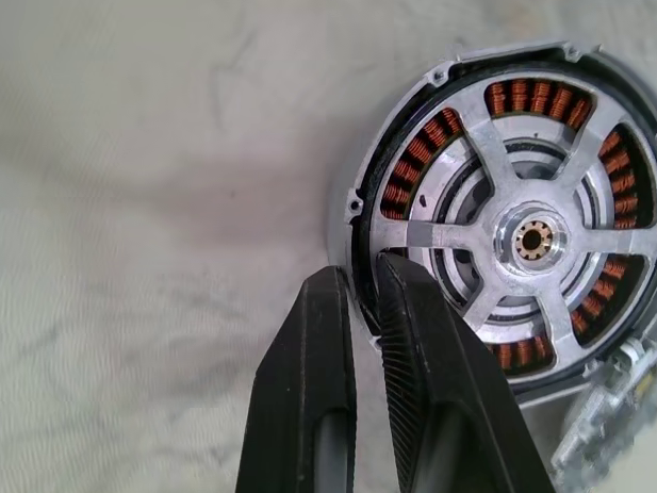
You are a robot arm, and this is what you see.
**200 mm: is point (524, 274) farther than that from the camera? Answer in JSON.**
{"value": false}

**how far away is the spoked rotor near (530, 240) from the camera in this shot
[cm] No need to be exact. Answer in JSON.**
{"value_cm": 11}

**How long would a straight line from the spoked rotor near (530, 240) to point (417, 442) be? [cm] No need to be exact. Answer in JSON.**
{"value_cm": 7}

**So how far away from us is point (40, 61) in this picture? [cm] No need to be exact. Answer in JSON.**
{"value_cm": 11}

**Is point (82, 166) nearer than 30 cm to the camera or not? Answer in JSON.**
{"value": true}

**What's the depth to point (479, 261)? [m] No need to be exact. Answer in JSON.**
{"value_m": 0.11}

